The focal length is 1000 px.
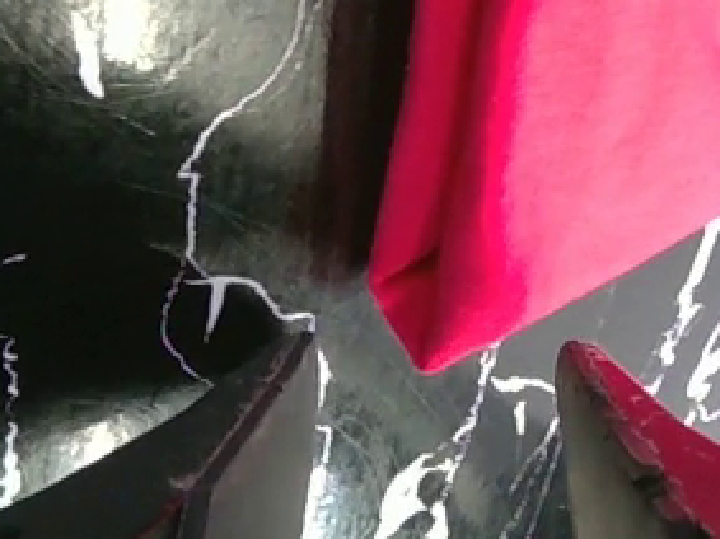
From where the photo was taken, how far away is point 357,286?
15.7 cm

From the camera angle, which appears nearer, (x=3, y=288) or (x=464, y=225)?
(x=3, y=288)

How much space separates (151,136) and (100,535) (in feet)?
0.180

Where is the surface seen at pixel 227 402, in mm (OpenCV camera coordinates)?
(-15, 15, 113)

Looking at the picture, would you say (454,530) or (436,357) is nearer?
(436,357)

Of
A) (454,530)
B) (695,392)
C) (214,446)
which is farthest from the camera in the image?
(695,392)

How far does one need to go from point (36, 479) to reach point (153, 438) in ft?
0.122

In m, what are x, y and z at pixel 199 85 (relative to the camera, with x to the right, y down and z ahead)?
(-0.019, -0.022, 0.119)

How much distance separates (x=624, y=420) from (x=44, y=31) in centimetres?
7.3

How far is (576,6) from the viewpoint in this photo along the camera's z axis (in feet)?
0.422

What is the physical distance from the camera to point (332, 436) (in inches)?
6.78

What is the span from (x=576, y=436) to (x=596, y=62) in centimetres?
5.2

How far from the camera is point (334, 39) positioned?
12.9cm

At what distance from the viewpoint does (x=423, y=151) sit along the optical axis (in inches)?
5.37

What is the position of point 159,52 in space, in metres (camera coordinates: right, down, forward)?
(-0.022, -0.024, 0.113)

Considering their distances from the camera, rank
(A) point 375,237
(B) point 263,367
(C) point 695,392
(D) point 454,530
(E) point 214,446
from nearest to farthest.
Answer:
(E) point 214,446, (B) point 263,367, (A) point 375,237, (D) point 454,530, (C) point 695,392

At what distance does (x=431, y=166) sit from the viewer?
0.451 ft

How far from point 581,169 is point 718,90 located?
38 millimetres

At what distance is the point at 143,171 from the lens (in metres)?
0.120

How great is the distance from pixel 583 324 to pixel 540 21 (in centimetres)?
10.7

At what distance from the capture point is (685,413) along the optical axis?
0.974 ft

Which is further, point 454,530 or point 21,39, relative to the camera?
point 454,530

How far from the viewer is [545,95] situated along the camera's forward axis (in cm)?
13.3
